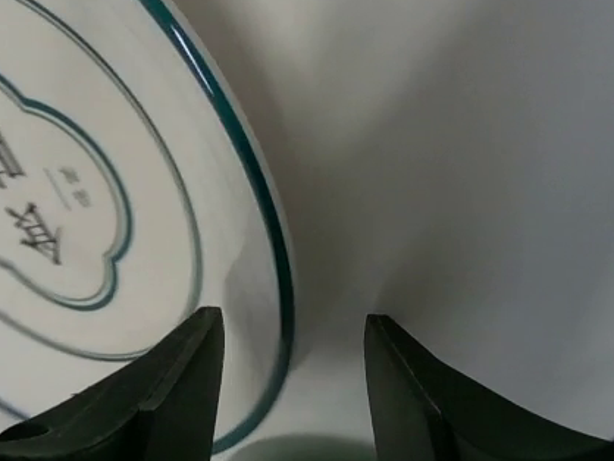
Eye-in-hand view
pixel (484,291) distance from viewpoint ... 0.13 meters
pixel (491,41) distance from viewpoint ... 0.10 meters
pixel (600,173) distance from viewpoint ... 0.11 meters
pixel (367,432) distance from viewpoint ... 0.18 meters
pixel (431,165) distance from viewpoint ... 0.12 meters
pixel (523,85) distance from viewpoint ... 0.10 meters
